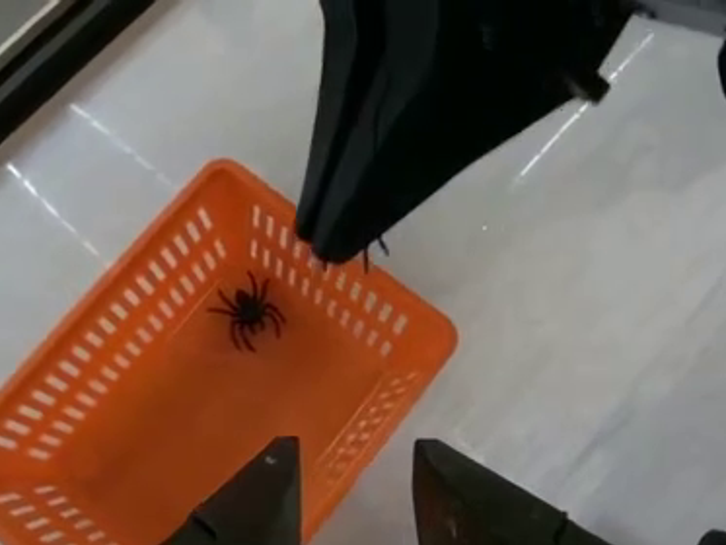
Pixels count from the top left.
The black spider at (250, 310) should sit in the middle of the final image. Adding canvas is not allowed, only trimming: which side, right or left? right
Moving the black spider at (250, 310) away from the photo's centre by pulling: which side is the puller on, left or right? left
